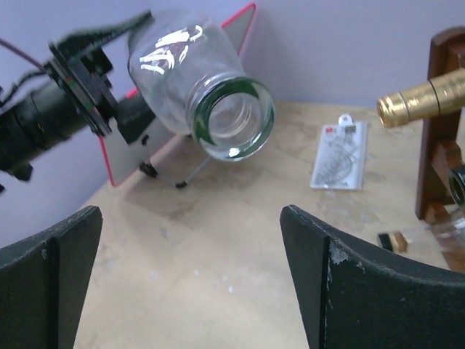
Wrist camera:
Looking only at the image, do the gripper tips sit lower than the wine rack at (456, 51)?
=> Yes.
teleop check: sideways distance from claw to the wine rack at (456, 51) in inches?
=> Right 9.0 inches.
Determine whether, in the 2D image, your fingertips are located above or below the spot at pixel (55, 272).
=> Above.
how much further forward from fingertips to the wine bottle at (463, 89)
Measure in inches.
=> 4.6 inches.
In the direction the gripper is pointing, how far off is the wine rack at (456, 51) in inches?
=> 6.8 inches.
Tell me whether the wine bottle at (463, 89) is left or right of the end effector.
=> Right.
